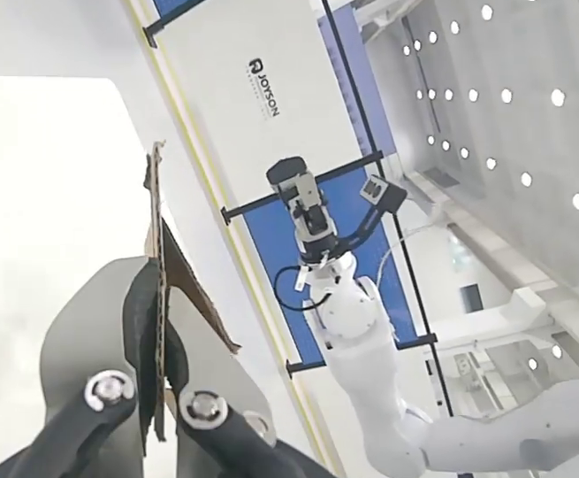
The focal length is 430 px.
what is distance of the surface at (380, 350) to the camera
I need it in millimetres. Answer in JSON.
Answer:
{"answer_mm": 703}
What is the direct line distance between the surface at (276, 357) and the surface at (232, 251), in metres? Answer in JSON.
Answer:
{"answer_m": 0.956}
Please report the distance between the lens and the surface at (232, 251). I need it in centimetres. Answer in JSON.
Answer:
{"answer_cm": 334.4}
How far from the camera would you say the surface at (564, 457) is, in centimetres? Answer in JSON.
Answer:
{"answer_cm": 62.8}
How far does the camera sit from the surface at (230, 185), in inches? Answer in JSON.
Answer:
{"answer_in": 132.3}
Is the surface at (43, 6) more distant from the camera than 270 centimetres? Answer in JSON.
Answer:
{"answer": false}
